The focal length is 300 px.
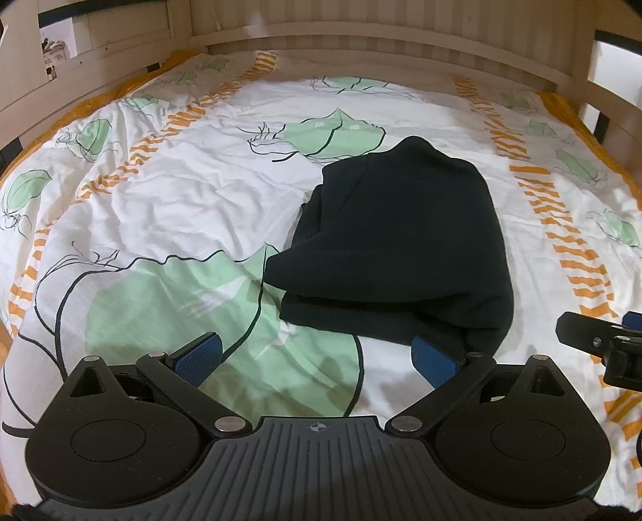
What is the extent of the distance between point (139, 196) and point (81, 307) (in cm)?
33.6

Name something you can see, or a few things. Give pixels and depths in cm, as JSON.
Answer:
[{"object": "bedspread", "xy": [181, 200], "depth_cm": 39.1}, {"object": "dark garment", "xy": [401, 248], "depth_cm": 22.7}]

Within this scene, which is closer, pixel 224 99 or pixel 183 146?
pixel 183 146

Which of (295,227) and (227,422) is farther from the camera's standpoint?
(295,227)

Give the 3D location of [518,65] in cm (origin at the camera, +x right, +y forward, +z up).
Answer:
(85.6, 82.4, 85.7)

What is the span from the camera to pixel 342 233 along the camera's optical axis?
250 mm

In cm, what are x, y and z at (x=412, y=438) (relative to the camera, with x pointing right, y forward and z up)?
(2.1, 5.6, -3.8)

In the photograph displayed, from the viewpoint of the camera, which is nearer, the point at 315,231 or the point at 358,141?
the point at 315,231

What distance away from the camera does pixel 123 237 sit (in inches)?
12.86

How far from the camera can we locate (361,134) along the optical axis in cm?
54.8

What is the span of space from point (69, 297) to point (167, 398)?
0.466 feet

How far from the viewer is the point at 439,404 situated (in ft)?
0.21

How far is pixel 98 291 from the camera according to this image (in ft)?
0.54

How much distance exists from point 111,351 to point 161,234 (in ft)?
0.77

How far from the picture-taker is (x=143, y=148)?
0.54m

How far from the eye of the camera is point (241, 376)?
21.3 centimetres

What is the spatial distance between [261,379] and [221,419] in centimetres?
16.0

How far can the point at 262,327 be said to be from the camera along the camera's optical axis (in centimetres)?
25.0
